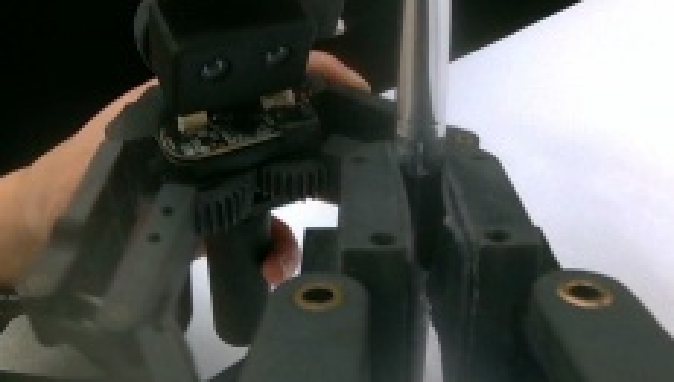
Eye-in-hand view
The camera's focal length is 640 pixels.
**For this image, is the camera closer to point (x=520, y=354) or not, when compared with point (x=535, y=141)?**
yes

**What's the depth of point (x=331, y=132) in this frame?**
roughly 8.1 inches

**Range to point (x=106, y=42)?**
roughly 41.9 inches

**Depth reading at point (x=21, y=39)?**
roughly 40.8 inches

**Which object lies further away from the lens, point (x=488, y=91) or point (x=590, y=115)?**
point (x=488, y=91)

